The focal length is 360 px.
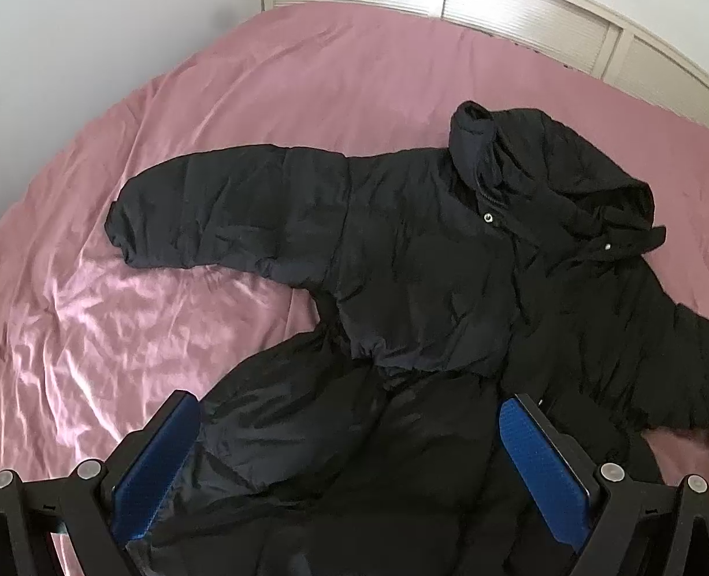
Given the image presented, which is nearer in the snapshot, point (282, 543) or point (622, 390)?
point (282, 543)

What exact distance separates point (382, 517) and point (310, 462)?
0.077m

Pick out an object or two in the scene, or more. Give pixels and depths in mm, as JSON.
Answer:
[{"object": "coat", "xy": [430, 275], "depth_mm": 383}]

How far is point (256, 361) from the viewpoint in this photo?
1.046 ft

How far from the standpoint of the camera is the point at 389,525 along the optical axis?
0.793ft

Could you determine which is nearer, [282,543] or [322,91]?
[282,543]

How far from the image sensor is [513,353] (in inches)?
13.36

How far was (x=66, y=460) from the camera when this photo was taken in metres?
0.271

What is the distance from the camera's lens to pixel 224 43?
2.619ft

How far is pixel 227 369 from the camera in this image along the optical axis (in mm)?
347

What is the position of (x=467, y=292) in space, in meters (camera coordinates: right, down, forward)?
(0.120, 0.004, 0.368)

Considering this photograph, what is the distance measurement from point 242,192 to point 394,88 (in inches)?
19.42

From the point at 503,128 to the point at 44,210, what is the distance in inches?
32.15

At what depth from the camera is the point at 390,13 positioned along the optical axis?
0.956 metres

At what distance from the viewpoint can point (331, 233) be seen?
400 mm

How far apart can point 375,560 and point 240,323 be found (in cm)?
27.4

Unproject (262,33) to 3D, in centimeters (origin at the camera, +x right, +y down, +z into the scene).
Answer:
(-26.9, -75.7, 83.5)

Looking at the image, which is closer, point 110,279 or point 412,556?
point 412,556
